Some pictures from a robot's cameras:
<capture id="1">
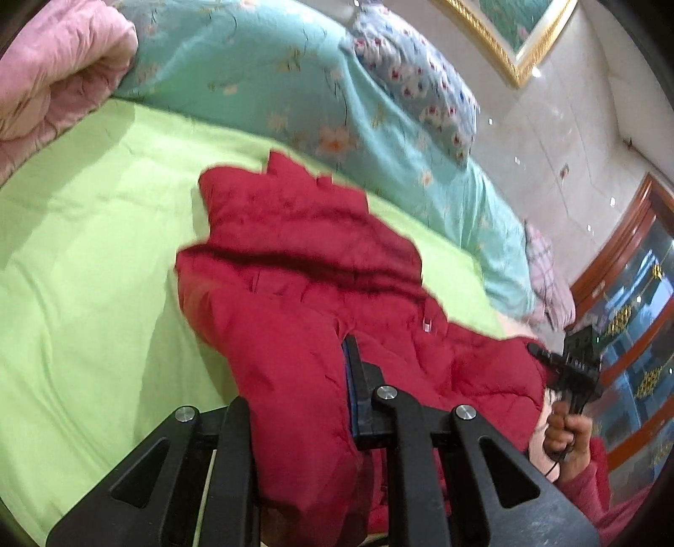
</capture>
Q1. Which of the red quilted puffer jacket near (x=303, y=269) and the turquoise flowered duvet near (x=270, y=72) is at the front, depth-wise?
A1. the red quilted puffer jacket

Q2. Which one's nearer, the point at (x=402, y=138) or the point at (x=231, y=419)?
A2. the point at (x=231, y=419)

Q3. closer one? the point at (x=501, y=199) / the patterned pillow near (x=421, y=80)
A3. the patterned pillow near (x=421, y=80)

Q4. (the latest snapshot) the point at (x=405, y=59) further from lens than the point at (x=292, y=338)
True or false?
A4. true

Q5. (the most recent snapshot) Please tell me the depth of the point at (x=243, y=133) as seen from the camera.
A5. 51.3 centimeters

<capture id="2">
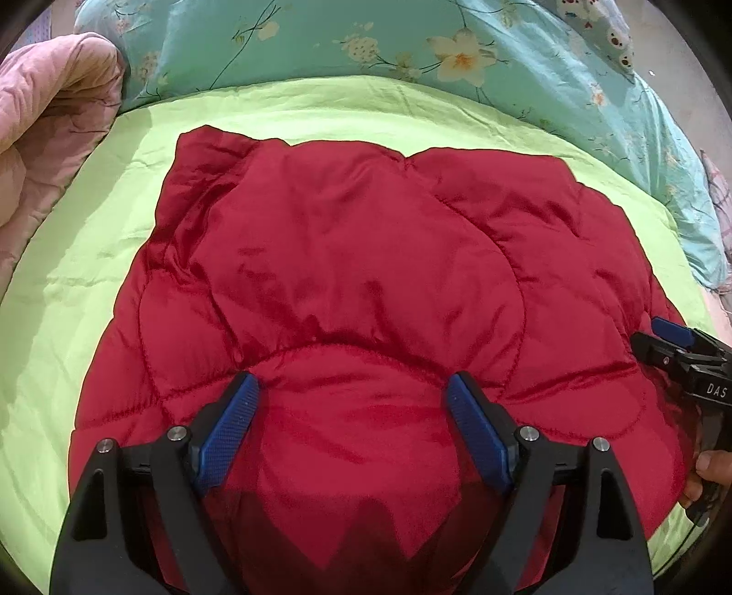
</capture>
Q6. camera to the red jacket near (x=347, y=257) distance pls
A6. 11.9 centimeters

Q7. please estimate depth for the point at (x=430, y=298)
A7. 11.4 centimeters

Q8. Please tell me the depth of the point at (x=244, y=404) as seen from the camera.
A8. 9.2 centimeters

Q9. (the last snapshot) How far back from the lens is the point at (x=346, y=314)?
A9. 11.4 centimeters

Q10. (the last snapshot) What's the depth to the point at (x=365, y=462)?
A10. 9.1 centimeters

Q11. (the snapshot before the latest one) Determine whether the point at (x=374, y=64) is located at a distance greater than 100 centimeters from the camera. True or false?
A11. false

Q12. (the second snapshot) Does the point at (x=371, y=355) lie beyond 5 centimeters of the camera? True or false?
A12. true

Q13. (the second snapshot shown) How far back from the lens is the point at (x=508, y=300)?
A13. 11.4 centimeters

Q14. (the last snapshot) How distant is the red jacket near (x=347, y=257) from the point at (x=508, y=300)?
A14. 7.5 centimeters

